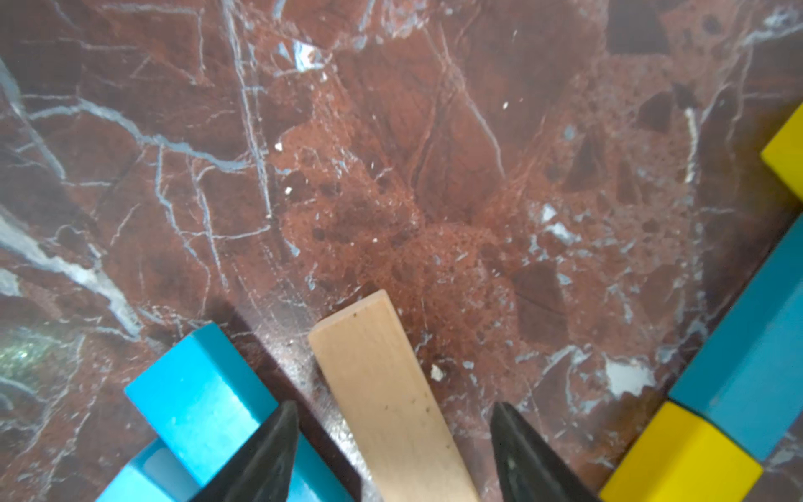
Fingertips to the blue block at (195, 383): how far?

~7 centimeters

Looking at the image, how far left or right of the fingertips is the yellow block at (678, 457)?

10 centimeters right

In the eye-in-hand camera, how far vertically is the yellow block at (678, 457) from the gripper's approach line?

2 centimeters down

